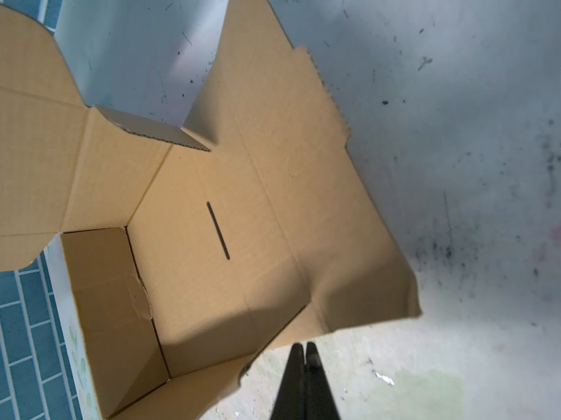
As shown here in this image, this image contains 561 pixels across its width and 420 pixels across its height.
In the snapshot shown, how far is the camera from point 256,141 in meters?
0.137

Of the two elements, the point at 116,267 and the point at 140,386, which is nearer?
the point at 140,386

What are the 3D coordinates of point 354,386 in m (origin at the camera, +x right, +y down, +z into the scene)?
(0.044, 0.097, 0.133)

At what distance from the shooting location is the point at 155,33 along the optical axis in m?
0.233

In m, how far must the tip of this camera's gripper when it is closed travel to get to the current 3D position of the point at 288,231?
0.058

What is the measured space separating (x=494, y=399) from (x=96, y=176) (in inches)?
10.66

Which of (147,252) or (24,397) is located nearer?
(147,252)

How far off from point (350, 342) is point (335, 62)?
0.475ft

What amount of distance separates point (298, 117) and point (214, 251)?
111mm

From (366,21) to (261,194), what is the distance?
0.097 meters

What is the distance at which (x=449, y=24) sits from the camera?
0.310ft

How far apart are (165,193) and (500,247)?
0.230 meters

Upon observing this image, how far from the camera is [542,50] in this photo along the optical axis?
78 millimetres

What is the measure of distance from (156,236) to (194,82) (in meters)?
0.134

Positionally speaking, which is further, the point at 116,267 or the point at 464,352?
the point at 116,267

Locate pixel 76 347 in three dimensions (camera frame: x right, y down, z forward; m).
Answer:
(-0.449, 0.286, 0.552)

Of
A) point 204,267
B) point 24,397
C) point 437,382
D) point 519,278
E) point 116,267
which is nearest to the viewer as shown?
point 519,278

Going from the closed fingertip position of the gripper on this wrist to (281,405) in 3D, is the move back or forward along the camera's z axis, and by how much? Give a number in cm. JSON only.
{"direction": "back", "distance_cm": 3.0}

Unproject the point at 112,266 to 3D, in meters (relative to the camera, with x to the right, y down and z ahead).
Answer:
(-0.170, 0.054, 0.254)

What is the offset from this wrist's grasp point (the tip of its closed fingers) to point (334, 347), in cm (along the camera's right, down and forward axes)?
(2.5, 2.4, 4.6)

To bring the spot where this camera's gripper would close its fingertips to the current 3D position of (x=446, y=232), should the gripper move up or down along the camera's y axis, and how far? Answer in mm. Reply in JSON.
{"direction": "up", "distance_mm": 44}

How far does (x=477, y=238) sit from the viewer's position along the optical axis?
0.305 ft

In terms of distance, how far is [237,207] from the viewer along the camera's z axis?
0.157 metres

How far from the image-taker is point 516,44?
82 millimetres

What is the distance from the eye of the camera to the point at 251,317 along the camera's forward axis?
0.167 m

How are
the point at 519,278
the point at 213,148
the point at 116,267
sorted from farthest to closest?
1. the point at 116,267
2. the point at 213,148
3. the point at 519,278

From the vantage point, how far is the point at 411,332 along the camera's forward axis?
0.112m
